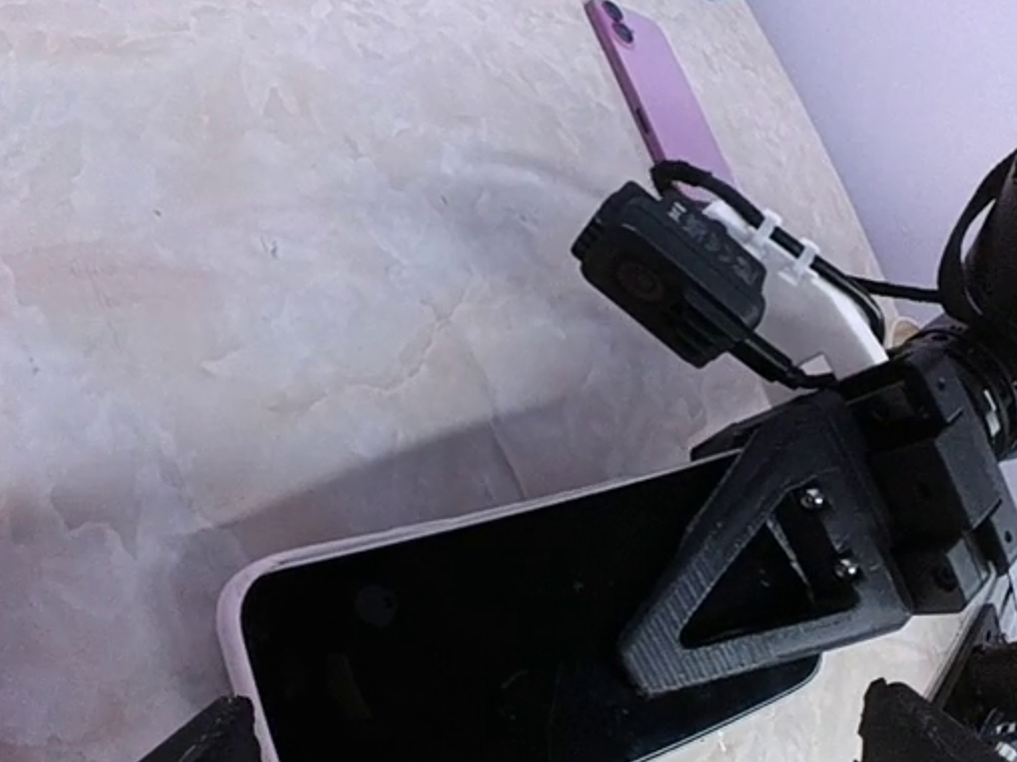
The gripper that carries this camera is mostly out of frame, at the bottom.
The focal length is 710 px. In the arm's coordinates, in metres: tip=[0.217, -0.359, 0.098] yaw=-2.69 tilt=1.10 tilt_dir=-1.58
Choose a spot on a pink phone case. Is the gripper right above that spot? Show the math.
Pink phone case: at (658, 95)
Going straight down, the gripper lands at: (366, 729)
Offset right in the picture ≈ 0.151 m
Offset up in the picture ≈ 0.325 m
Picture right, in the arm's axes = (cos(yaw), sin(yaw)) = (cos(-2.69), sin(-2.69)) = (-0.900, -0.436)
Picture up, in the arm's axes = (-sin(yaw), cos(yaw)) = (0.436, -0.900)
Move = offset right × picture right + offset up × picture up = 0.151 × (-0.900, -0.436) + 0.325 × (0.436, -0.900) = (0.006, -0.358) m
New position = tip + move = (0.217, -0.359) + (0.006, -0.358) = (0.223, -0.717) m
Distance to move = √(0.006² + (-0.358)²) = 0.358 m
Lined up (within 0.02 m)? 0.358 ≥ 0.02, so no
